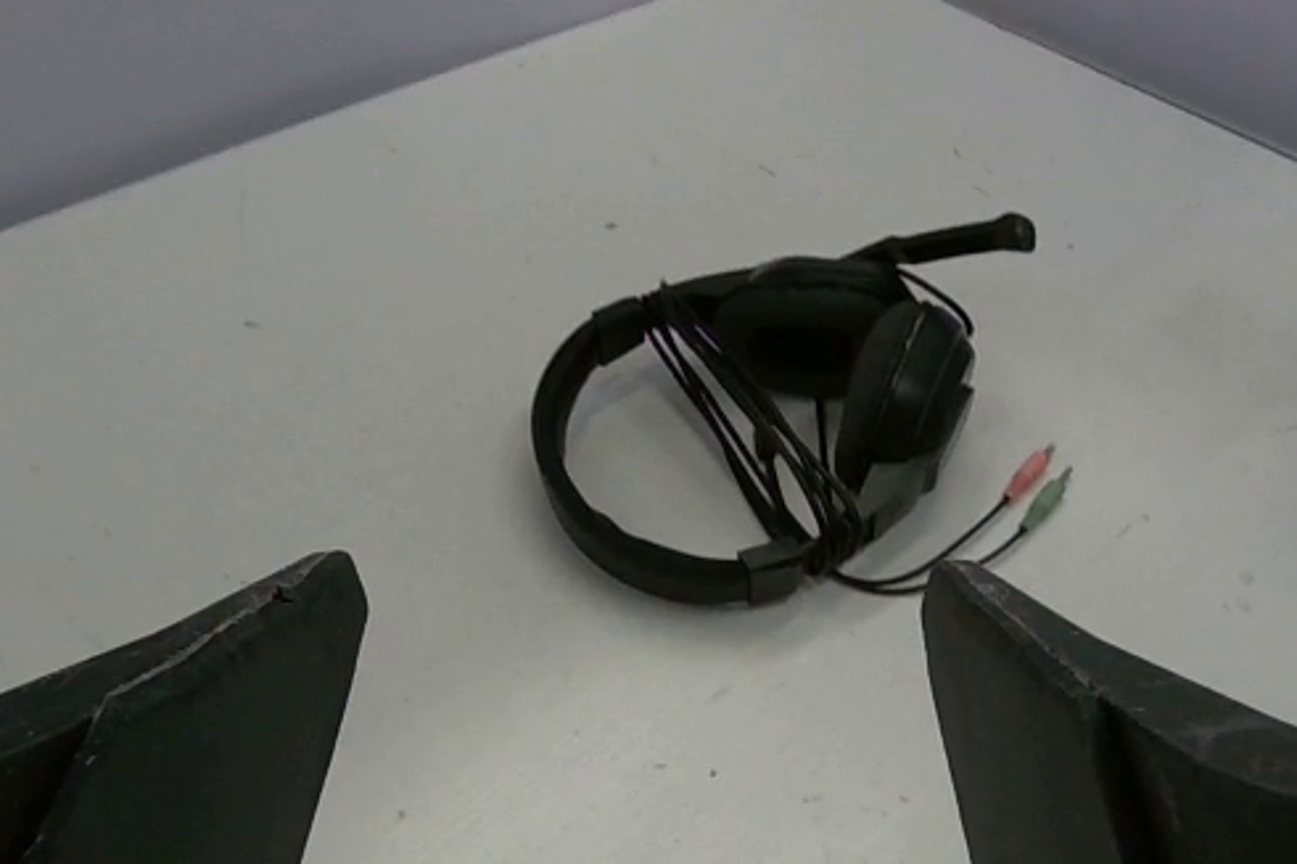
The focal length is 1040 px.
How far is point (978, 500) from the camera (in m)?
0.472
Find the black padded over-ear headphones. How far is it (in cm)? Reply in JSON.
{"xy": [820, 334], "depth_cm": 47.0}
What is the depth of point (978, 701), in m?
0.123
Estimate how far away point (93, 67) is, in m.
0.586
